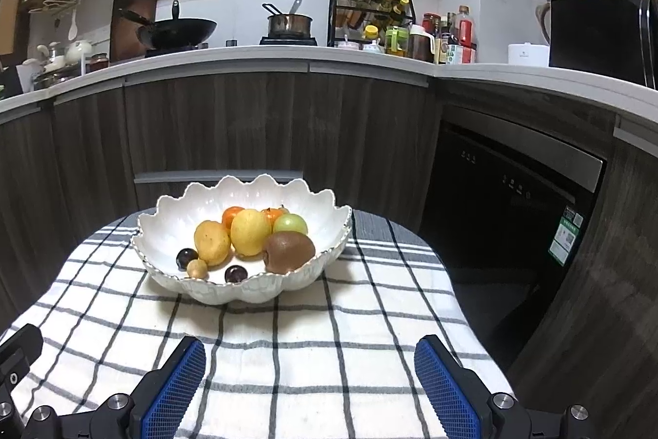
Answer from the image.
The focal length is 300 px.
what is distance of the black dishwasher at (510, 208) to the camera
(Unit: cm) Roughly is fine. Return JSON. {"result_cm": 48}
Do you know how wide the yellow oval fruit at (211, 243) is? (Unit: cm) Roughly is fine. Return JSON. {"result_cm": 5}
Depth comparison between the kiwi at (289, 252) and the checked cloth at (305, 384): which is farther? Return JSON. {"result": "kiwi"}
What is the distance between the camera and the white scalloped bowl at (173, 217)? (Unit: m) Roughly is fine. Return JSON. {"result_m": 0.42}
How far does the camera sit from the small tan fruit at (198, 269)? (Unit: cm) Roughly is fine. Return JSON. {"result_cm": 34}
